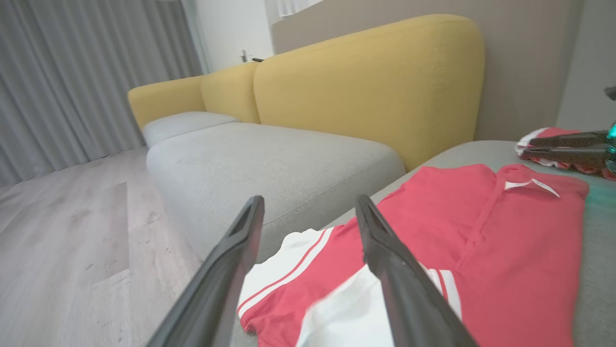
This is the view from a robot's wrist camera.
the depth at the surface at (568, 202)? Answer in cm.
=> 28.4 cm or so.
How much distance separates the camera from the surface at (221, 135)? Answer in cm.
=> I'd estimate 100.3 cm.
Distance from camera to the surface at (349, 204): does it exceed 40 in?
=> no
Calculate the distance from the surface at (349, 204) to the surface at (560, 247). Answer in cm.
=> That's roughly 34.8 cm.
